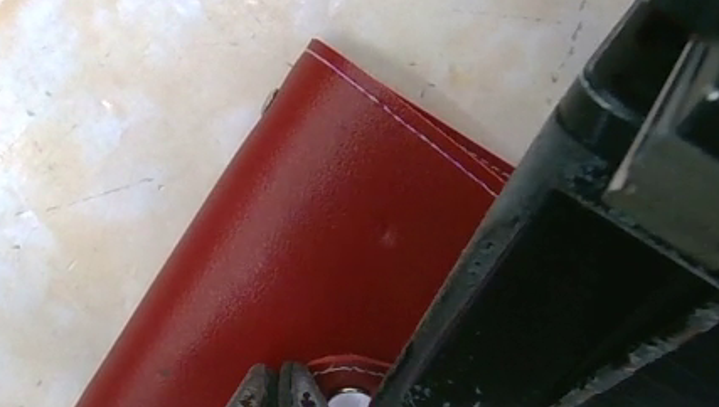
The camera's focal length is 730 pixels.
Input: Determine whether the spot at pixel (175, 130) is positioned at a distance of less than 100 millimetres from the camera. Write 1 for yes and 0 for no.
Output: 0
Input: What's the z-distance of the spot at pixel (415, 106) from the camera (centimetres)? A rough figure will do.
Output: 16 centimetres
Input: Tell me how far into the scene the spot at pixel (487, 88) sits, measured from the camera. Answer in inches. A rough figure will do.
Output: 7 inches
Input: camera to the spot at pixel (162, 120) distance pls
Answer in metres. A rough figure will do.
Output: 0.16 metres
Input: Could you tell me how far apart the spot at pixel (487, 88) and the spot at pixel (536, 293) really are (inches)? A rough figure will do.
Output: 3 inches
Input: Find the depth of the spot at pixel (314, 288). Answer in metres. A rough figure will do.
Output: 0.15 metres
